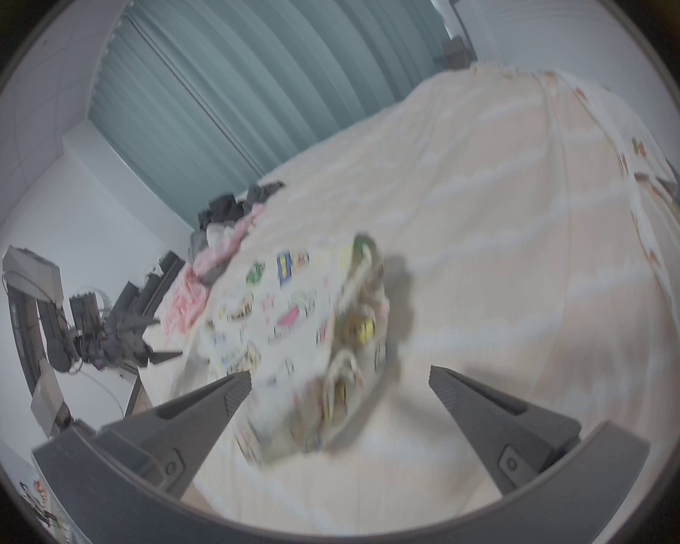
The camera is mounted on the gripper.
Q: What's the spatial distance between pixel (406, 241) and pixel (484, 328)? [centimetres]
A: 11.7 cm
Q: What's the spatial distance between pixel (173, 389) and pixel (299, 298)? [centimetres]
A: 39.2 cm
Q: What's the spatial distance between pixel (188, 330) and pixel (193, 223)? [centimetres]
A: 253.2 cm
